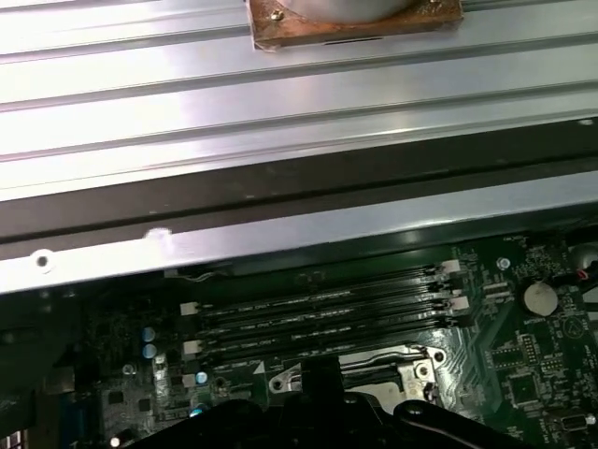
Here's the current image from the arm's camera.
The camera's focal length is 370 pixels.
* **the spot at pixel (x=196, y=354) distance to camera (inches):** 8.0
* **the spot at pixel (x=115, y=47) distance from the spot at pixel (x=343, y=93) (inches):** 6.7
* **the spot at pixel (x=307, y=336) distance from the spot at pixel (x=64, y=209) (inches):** 6.4
